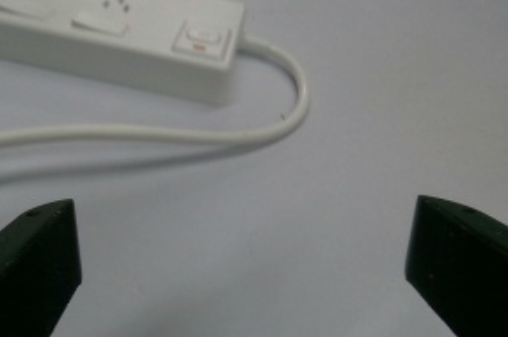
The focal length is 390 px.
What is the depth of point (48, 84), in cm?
21.6
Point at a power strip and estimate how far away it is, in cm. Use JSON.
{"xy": [135, 34], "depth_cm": 21.3}
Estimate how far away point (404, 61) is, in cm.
28.3
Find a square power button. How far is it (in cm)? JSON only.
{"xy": [203, 41], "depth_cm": 21.5}
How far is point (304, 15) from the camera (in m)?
0.313
